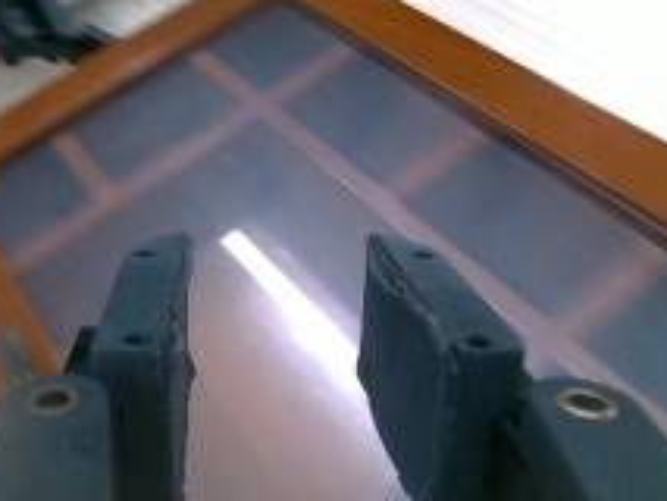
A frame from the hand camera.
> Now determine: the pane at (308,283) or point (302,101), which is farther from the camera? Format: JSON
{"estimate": "point (302,101)"}
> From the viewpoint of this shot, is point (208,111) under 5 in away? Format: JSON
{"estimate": false}
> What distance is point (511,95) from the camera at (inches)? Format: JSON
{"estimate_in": 9.6}
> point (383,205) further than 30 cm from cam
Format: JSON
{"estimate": false}
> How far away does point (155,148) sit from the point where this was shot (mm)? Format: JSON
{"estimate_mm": 257}
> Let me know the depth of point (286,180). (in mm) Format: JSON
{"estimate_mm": 244}
